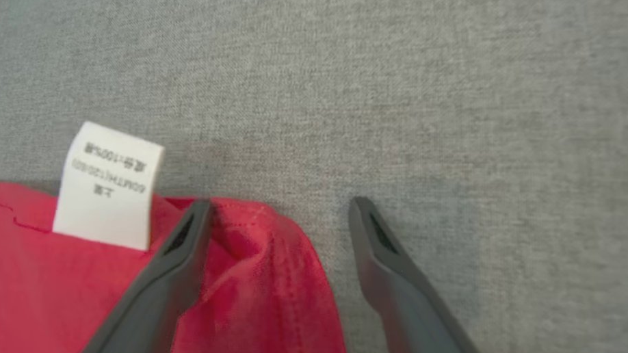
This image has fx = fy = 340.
**Question:** Distance between point column 128, row 228 and the label at column 109, row 184 please
Answer in centimetres. Leave out the unit.
**Answer:** 1.3

**Question:** Where along the depth axis is the label at column 109, row 184, counting from the camera? Answer in centimetres. Leave out the unit.
**Answer:** 7.9

**Question:** As seen in the photo, which lies farther from the camera: point column 79, row 120 or point column 238, row 273?
**Answer:** point column 79, row 120

**Question:** I need the actual distance from point column 79, row 120 to point column 490, row 334, not the on-screen one. Answer in centimetres. Leave out the unit.
**Answer:** 15.9

**Question:** Find the depth of point column 437, row 301. Answer in centimetres. Leave out the unit.
**Answer:** 7.2

**Question:** How far is point column 587, row 258 from where the picture was taken? Answer in centimetres. Leave out the unit.
**Answer:** 8.3

**Question:** Camera-to-point column 490, row 334 range? Answer in centimetres. Leave out the unit.
**Answer:** 8.4

**Question:** Give me the depth of point column 128, row 228. Answer in centimetres. Leave out the unit.
**Answer:** 8.4

